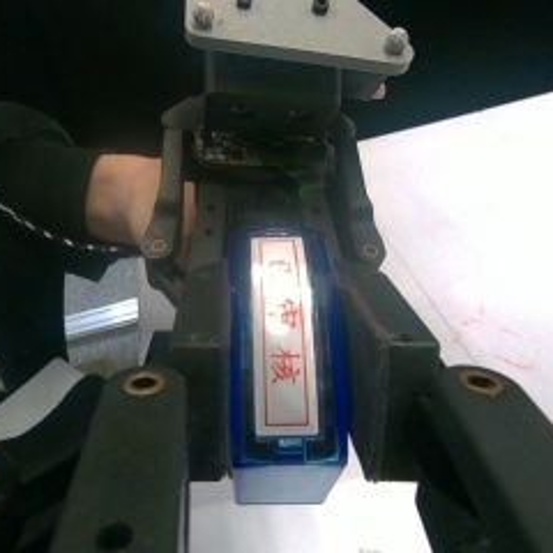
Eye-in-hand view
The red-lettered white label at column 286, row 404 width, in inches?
0.4 inches
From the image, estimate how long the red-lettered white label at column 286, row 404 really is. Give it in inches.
1.5 inches
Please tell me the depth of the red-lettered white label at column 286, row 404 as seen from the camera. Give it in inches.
3.3 inches
